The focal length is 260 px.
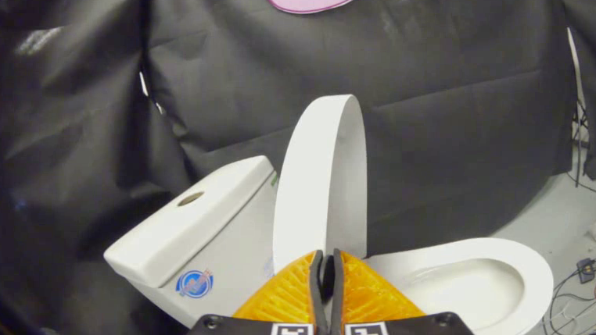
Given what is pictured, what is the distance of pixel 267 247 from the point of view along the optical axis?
386mm

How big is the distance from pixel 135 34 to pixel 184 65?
18.7cm

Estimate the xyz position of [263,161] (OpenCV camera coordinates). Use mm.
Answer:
(-63, -12, 461)

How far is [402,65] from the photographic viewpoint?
21.88 inches

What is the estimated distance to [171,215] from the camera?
0.305 metres

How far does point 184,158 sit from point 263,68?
32.8 cm

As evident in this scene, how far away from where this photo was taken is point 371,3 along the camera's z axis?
498mm

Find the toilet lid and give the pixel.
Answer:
(321,176)

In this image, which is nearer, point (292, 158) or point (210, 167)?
point (292, 158)

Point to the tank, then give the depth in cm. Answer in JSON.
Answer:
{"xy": [194, 230], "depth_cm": 26.7}

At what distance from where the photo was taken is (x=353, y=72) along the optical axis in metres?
0.578

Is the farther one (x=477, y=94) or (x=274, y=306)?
(x=477, y=94)

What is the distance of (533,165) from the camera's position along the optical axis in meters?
0.633

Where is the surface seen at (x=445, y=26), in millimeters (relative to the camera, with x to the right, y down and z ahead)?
(378, -433, 496)

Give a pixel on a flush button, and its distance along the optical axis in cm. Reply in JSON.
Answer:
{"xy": [191, 199], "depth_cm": 35.7}

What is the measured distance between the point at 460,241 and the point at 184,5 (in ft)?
3.127

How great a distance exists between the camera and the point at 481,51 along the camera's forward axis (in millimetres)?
507

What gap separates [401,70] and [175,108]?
0.600 meters

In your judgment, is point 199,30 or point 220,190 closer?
point 220,190

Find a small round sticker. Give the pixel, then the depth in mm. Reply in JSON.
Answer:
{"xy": [194, 282], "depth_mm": 241}

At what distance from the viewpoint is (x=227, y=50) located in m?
0.585
